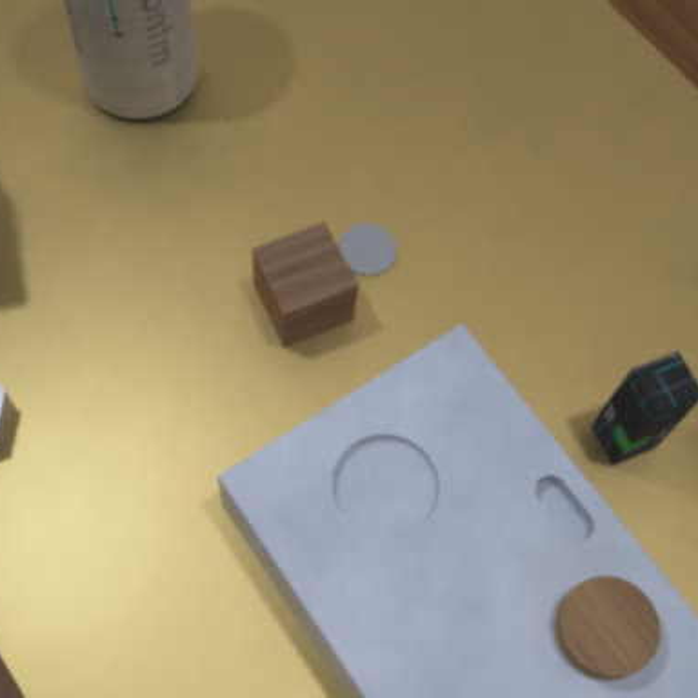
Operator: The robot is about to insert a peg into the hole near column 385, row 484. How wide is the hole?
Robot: approx. 3.8 cm
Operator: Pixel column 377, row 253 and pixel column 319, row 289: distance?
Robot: approx. 5.2 cm
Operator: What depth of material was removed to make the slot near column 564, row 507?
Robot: approx. 0.7 cm
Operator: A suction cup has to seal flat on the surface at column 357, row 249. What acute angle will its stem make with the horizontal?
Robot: approx. 90 degrees
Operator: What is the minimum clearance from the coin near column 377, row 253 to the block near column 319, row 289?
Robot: approx. 0.7 cm
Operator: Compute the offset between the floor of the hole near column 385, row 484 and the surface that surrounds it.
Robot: approx. 0.5 cm
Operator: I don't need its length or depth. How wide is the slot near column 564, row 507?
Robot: approx. 1.2 cm
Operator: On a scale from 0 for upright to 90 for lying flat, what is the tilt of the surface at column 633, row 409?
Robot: approx. 0 degrees
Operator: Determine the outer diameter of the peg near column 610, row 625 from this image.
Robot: approx. 3.3 cm
